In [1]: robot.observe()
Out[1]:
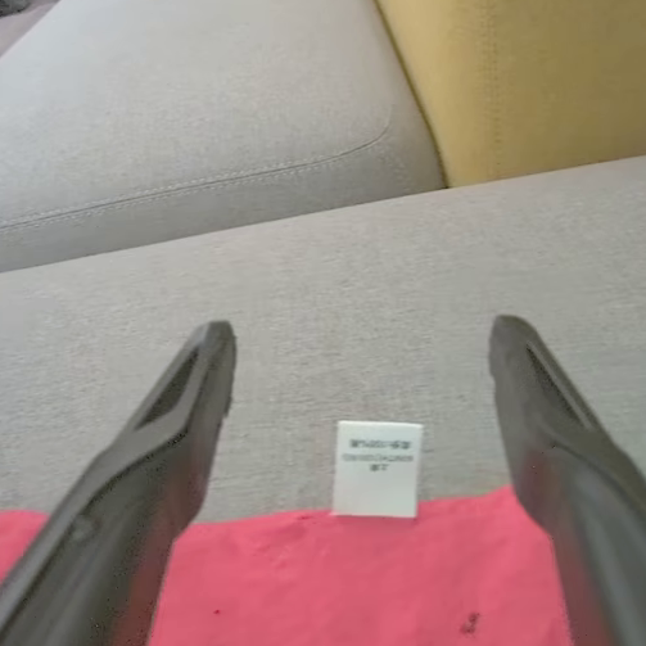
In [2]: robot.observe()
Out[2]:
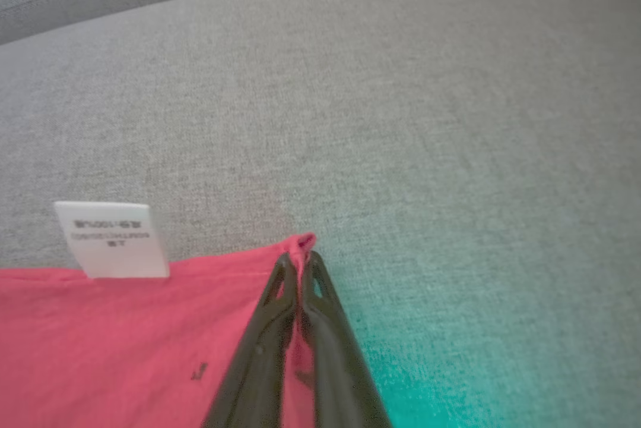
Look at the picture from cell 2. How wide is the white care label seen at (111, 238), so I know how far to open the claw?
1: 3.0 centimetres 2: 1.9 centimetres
1: 3.0 centimetres

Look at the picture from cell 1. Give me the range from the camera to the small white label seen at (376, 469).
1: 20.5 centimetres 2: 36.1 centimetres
1: 20.5 centimetres

